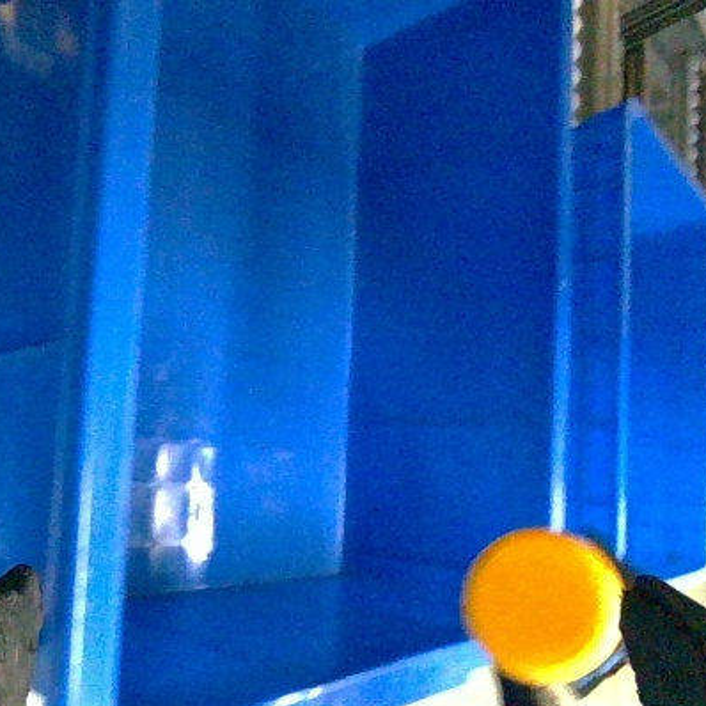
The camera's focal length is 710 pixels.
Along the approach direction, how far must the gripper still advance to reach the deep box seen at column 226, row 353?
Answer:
351 mm in the pointing direction.
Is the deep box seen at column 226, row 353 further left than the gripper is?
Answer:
yes
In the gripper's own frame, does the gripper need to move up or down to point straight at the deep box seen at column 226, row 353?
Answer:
Shift down.
